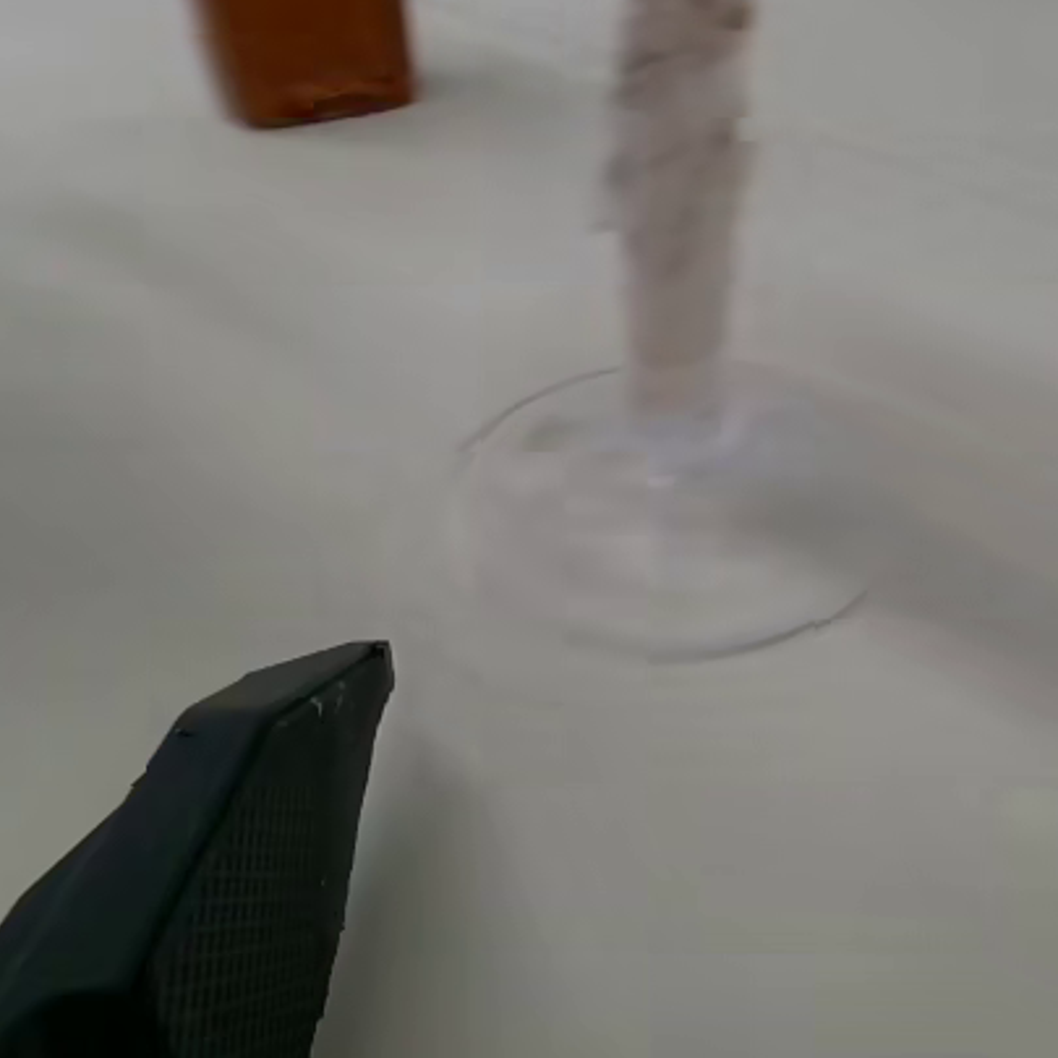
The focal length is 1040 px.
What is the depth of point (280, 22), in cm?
26.1
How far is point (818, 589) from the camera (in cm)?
14.5
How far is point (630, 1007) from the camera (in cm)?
9.8
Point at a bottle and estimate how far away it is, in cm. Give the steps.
Position in the image: (309, 30)
Endpoints: (209, 42), (406, 17)
Span in the image = √((406 - 209)² + (42 - 17)²) = 199 px
Physical span ≈ 5.1 cm
Depth = focal length × physical span / span in the image = 1040 × 5.1 / 199 = 26.7 cm
